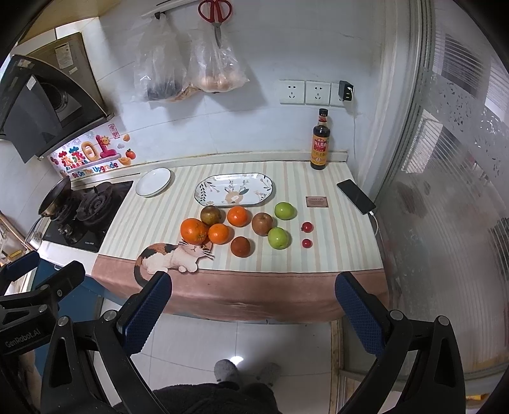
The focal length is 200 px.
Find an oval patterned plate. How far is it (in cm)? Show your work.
Pixel: (207, 190)
Edges: (194, 192), (274, 188)
Span in the image = sqrt((274 - 194)^2 + (192 - 188)^2) = 80 px
Real span ≈ 28.5 cm
Distance = focal length * real span / span in the image = 200 * 28.5 / 80 = 71.2 cm
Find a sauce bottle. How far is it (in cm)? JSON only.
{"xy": [320, 145], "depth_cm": 65.2}
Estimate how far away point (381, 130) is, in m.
0.497
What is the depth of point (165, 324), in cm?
109.9
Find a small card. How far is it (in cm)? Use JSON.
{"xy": [316, 202], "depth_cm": 64.1}
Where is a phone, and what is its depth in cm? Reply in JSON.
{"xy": [356, 196], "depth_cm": 63.0}
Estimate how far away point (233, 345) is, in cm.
101.3
